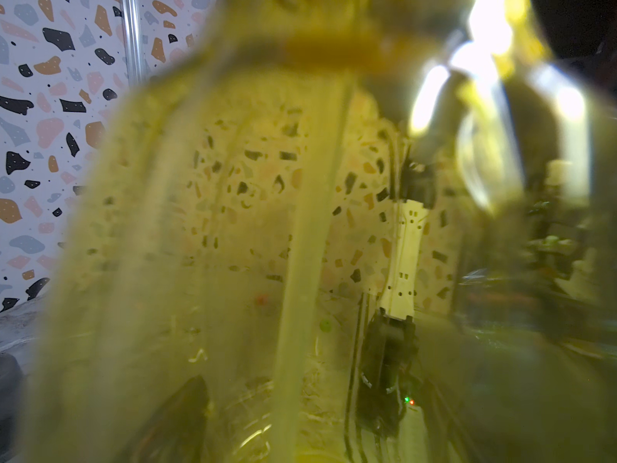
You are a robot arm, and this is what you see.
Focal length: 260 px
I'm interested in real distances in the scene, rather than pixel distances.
straight-line distance the spot at pixel <46, 158> to the spot at pixel <96, 138>: 12.4cm
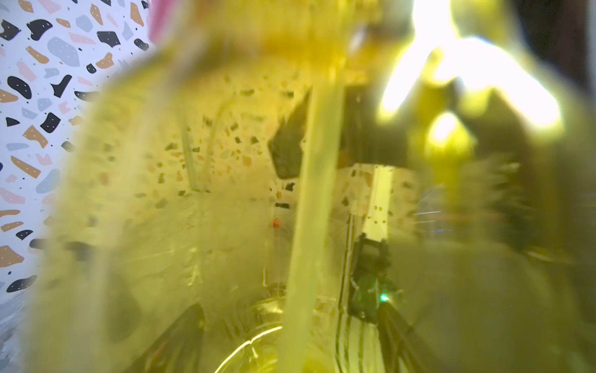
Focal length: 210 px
straight-line distance the spot at pixel <125, 25> to the spot at pixel <74, 16>: 11.2cm
